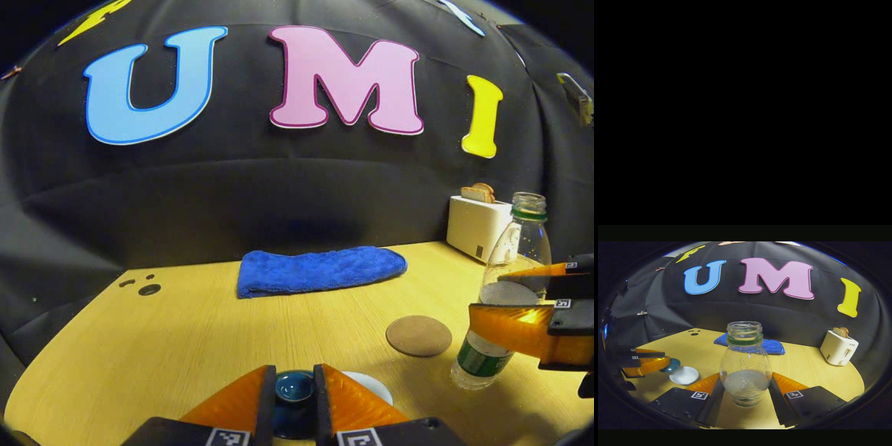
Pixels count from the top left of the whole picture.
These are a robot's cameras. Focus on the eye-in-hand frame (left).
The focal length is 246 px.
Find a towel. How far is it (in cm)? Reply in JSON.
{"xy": [320, 271], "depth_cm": 49.5}
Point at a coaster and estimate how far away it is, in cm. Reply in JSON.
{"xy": [418, 334], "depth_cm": 28.6}
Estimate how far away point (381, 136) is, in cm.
44.0
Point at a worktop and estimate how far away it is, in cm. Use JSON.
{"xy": [166, 343], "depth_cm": 31.1}
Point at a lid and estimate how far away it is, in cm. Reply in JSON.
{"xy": [292, 390], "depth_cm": 11.5}
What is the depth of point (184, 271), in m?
0.569
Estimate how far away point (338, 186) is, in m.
0.499
